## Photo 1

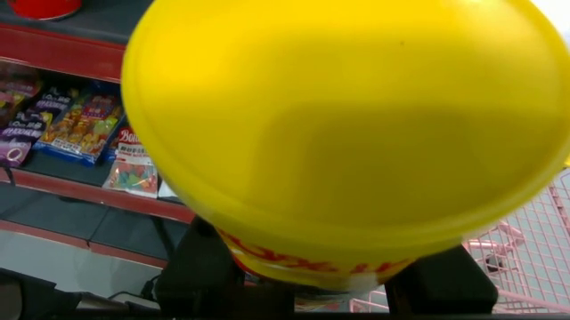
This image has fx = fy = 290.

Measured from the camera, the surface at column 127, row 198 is 26.1 inches away.
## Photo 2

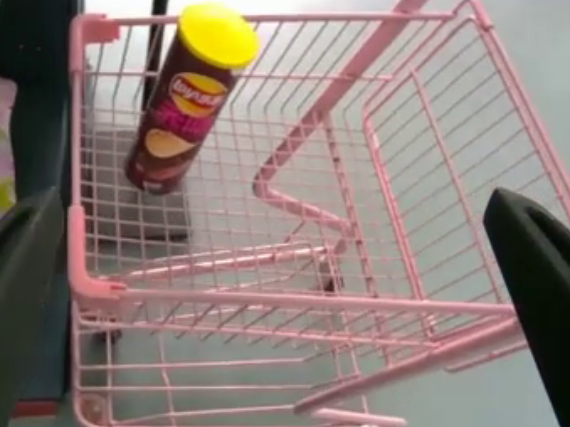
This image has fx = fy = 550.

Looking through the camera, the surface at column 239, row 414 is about 42.2 inches away.
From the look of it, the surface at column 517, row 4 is 89.5 inches from the camera.
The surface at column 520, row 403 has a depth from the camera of 52.6 inches.
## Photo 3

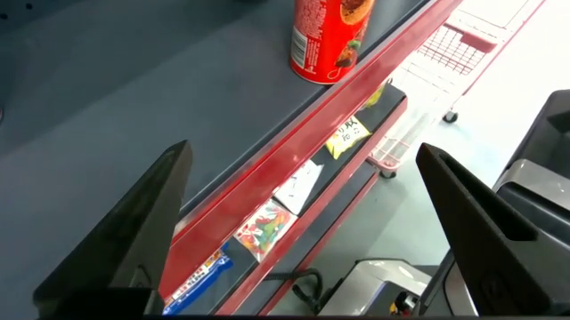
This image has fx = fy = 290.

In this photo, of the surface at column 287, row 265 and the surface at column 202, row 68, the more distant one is the surface at column 287, row 265.
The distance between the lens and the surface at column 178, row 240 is 7.8 inches.
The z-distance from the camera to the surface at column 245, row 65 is 11.4 inches.
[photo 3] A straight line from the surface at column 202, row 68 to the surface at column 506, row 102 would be 75.4 inches long.
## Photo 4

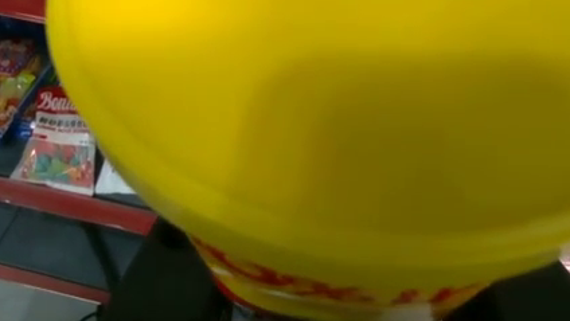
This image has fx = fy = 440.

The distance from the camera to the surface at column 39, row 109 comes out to 27.3 inches.
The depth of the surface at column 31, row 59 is 29.5 inches.
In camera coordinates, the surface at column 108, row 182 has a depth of 26.2 inches.
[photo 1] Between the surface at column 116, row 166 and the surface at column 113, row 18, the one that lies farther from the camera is the surface at column 116, row 166.
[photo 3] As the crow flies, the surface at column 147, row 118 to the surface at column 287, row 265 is 32.6 inches.
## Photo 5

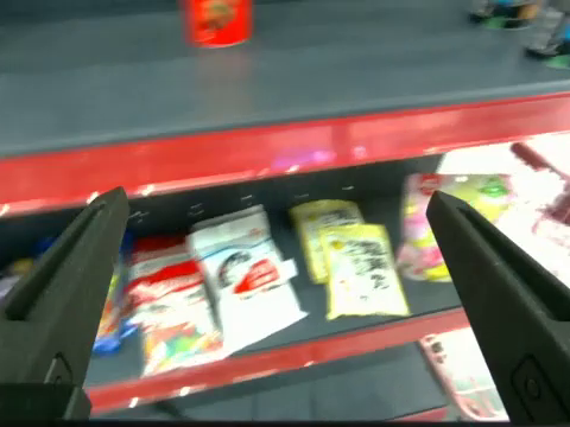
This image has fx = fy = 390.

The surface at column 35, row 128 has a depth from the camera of 11.4 inches.
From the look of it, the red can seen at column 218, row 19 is 15.6 inches from the camera.
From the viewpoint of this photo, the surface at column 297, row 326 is 25.0 inches away.
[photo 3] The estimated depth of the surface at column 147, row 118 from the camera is 9.9 inches.
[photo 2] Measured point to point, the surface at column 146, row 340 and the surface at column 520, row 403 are 34.5 inches apart.
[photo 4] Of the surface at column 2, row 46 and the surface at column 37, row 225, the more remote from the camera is the surface at column 37, row 225.
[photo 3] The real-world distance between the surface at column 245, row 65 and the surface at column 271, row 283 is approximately 32.0 inches.
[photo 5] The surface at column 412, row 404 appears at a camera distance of 37.6 inches.
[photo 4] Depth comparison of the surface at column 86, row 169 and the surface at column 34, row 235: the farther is the surface at column 34, row 235.
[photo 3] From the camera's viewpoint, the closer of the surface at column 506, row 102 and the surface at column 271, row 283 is the surface at column 271, row 283.
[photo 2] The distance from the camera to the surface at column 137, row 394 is 40.1 inches.
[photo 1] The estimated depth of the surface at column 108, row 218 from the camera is 40.6 inches.
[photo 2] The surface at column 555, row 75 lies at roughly 83.7 inches from the camera.
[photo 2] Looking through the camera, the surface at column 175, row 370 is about 42.2 inches away.
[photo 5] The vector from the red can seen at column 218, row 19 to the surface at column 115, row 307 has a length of 18.1 inches.
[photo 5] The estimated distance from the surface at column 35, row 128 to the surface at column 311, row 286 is 20.0 inches.
